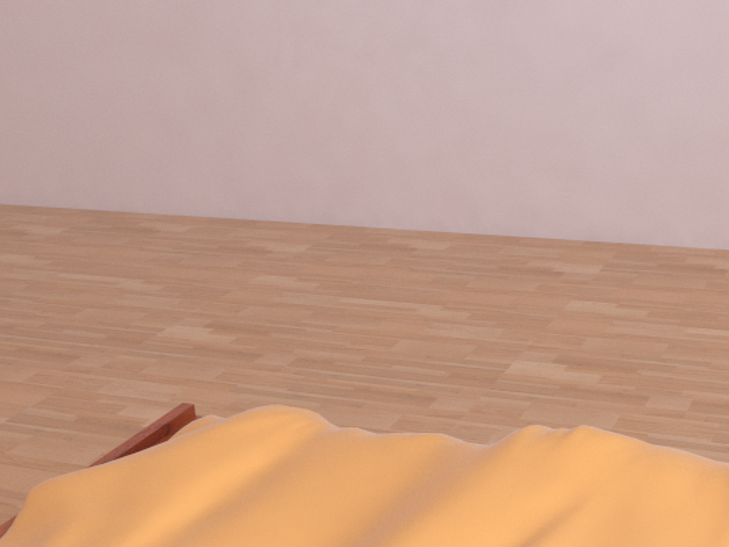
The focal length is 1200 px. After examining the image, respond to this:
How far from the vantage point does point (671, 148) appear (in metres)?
2.94

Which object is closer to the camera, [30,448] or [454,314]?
[30,448]

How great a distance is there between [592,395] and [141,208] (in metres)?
1.95

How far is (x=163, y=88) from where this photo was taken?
11.8 ft

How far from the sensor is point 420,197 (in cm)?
330

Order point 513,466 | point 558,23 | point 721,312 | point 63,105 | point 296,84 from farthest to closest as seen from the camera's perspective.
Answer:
point 63,105
point 296,84
point 558,23
point 721,312
point 513,466

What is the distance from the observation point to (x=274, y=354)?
2521mm

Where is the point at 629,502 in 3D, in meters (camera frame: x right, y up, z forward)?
(0.25, -0.22, 1.14)

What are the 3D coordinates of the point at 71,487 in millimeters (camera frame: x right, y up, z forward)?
(-298, -219, 1291)

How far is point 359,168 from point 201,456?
2.11 meters

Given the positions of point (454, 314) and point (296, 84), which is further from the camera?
point (296, 84)

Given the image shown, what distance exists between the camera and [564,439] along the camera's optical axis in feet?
4.08

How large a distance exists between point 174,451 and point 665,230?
6.42 feet

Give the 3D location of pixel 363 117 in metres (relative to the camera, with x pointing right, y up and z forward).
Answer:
(0.00, 0.43, 3.31)

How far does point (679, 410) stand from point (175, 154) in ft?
6.53

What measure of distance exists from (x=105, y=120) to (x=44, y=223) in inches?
14.1

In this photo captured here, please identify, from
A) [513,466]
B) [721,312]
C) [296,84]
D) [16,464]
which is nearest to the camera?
[513,466]

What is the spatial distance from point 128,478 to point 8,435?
1042 millimetres

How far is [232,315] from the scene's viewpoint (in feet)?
9.11

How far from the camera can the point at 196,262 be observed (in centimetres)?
320

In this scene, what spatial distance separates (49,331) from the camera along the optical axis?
9.10ft

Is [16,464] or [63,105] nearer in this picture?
[16,464]

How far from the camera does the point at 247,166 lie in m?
3.53
